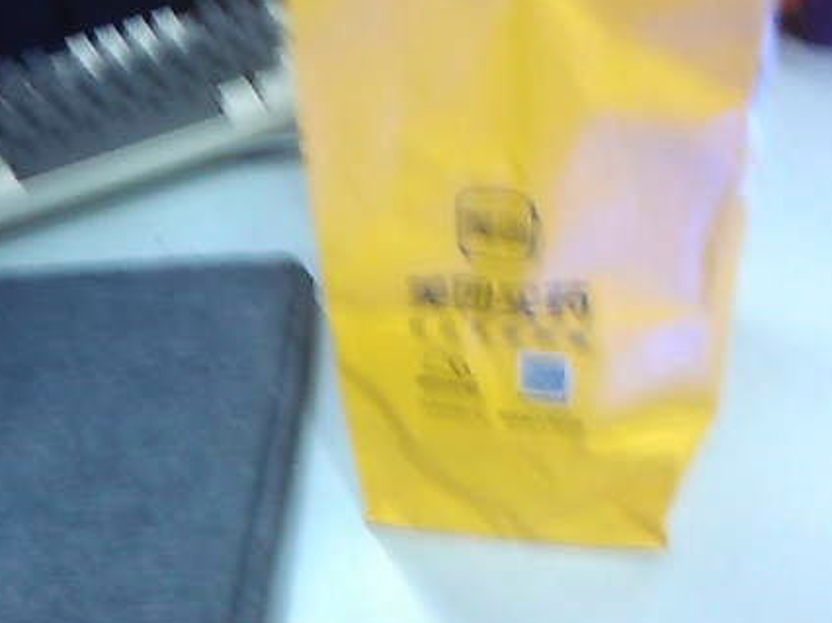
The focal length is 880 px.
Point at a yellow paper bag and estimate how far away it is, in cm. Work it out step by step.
Position in the image: (528, 41)
Opposite edges: (315, 207), (741, 207)
Span in pixels = 741 - 315 = 426 px
Physical span: about 9.6 cm
Depth = focal length * physical span / span in pixels = 880 * 9.6 / 426 = 19.8 cm
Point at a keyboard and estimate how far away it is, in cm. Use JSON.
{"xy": [151, 96], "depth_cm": 51.9}
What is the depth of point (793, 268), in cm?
36.5
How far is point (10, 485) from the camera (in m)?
0.31
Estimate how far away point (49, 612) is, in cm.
26.6
